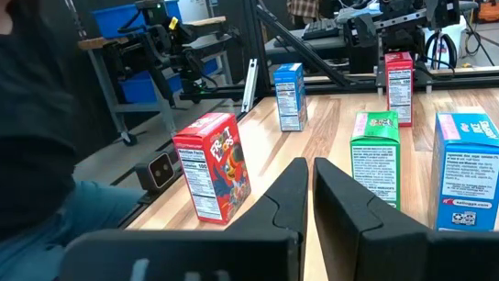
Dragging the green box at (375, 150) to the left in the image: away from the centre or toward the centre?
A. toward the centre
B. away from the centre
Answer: A.
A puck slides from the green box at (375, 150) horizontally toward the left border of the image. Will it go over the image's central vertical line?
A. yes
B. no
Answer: A.
